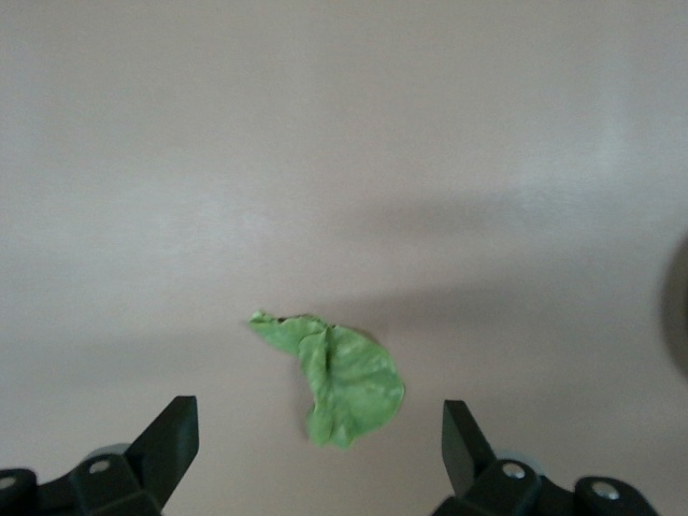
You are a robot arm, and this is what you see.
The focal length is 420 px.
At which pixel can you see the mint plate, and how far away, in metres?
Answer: mint plate not visible
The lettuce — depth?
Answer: 0.356 m
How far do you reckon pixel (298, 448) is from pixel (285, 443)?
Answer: 0.013 m
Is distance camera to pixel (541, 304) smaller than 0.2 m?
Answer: no
